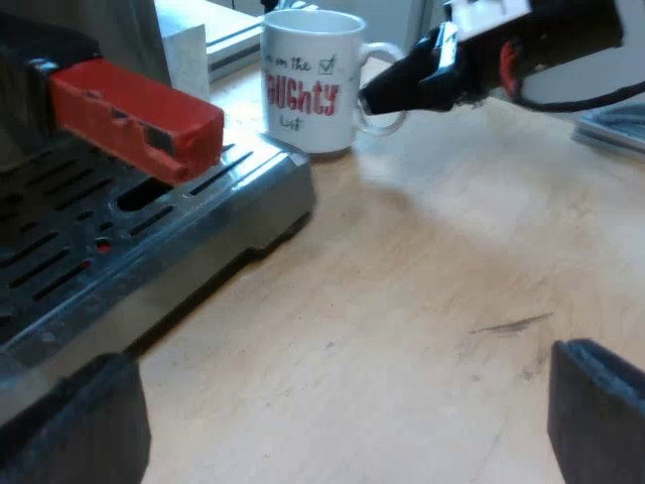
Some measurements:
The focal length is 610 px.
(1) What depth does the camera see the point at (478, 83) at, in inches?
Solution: 16.8 in from the camera.
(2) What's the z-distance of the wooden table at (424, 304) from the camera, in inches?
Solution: Looks like 15.6 in.
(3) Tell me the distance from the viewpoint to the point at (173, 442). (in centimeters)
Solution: Somewhere near 30.5 cm.
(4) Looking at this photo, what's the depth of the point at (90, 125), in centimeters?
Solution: Looks like 16.7 cm.
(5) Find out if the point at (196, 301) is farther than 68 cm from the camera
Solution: No.
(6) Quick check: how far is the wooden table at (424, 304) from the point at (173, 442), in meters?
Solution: Best guess: 0.177 m.
